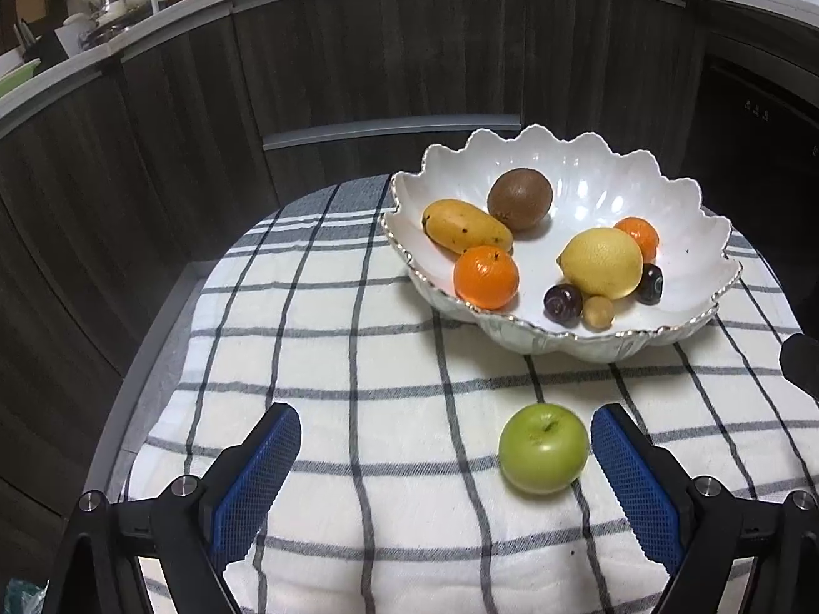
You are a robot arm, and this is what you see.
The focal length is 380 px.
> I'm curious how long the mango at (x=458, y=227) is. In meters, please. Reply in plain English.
Measured along its longest side, the mango at (x=458, y=227) is about 0.075 m.
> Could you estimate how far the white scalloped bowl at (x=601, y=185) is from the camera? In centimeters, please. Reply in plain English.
The white scalloped bowl at (x=601, y=185) has a depth from the camera of 36.3 cm.
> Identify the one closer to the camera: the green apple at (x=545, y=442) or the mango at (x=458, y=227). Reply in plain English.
Comparing how far the green apple at (x=545, y=442) and the mango at (x=458, y=227) are from the camera, the nearer is the green apple.
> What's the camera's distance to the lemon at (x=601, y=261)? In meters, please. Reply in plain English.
From the lens, the lemon at (x=601, y=261) is about 0.254 m away.
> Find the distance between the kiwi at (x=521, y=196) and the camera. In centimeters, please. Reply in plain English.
The depth of the kiwi at (x=521, y=196) is 31.7 cm.
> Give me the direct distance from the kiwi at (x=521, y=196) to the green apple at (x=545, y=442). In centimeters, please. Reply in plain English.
distance from the kiwi at (x=521, y=196) to the green apple at (x=545, y=442) is roughly 21.4 cm
